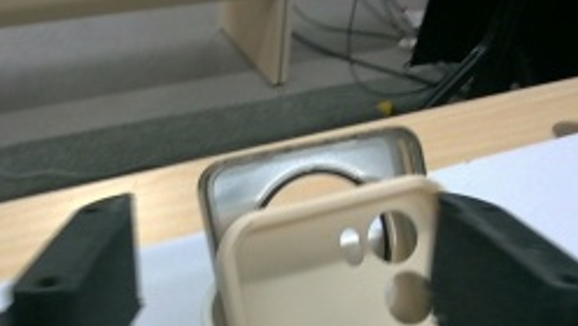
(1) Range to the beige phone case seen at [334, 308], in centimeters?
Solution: 16
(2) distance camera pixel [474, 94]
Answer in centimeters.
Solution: 155
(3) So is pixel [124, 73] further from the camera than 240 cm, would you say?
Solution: No
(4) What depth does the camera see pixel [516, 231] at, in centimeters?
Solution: 9
